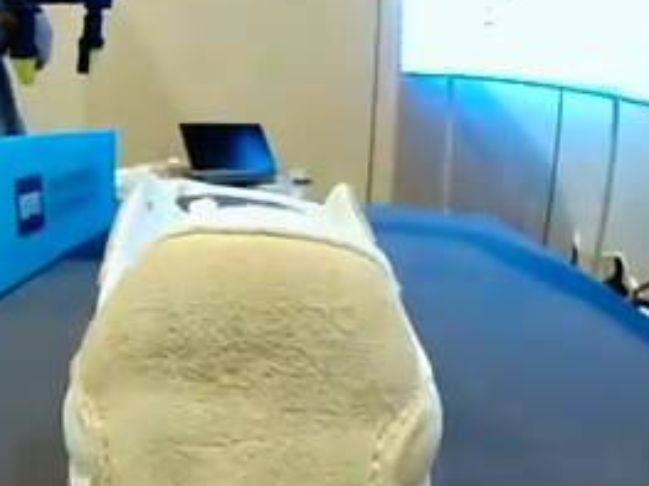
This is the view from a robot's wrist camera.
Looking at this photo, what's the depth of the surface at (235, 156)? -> It's roughly 199.1 cm from the lens.
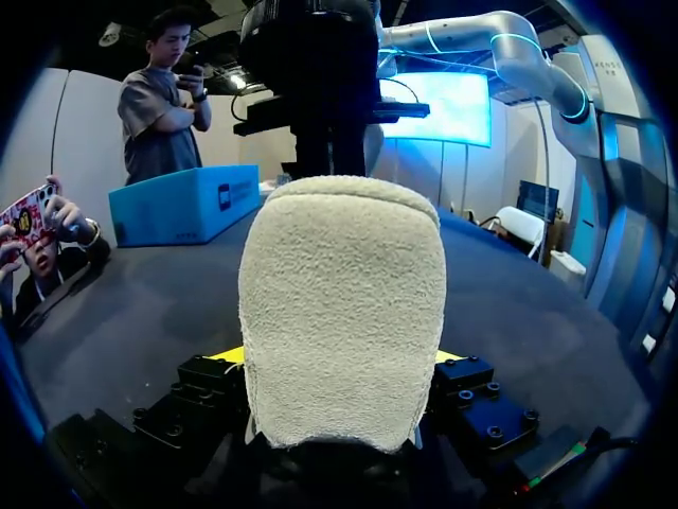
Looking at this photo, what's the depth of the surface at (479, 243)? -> It's roughly 40.4 cm from the lens.
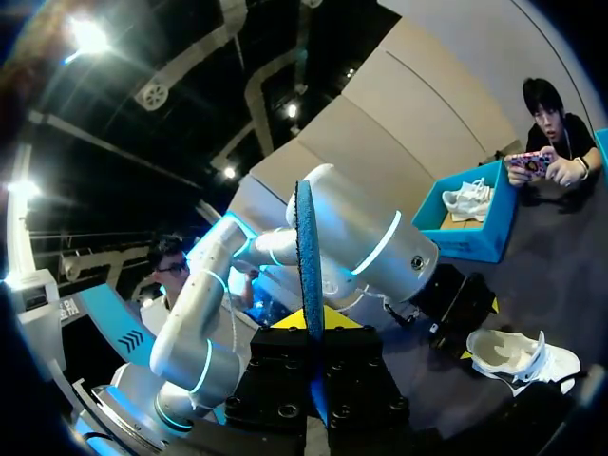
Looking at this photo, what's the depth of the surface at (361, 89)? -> It's roughly 184.7 cm from the lens.
